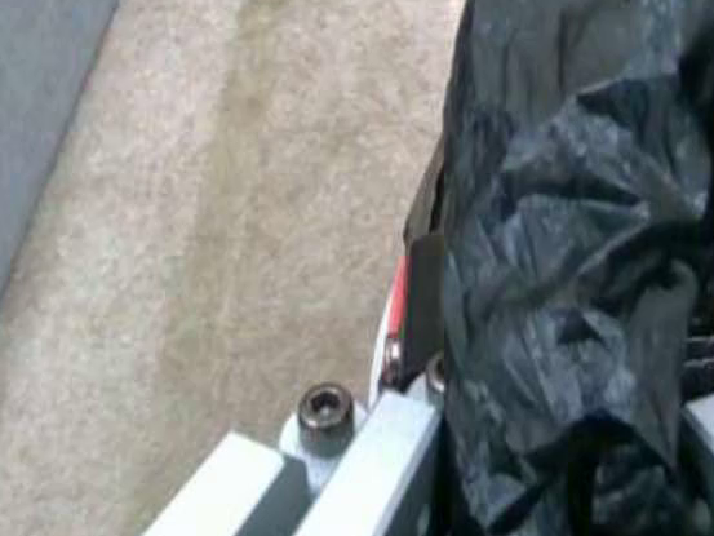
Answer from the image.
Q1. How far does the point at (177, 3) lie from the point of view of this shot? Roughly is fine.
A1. 24 in

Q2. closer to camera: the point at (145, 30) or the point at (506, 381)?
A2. the point at (506, 381)

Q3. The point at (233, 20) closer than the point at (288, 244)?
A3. nope

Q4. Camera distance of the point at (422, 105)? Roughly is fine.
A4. 21 in

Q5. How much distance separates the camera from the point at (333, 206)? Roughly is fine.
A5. 19 in

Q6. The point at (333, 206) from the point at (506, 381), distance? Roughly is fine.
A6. 16 in

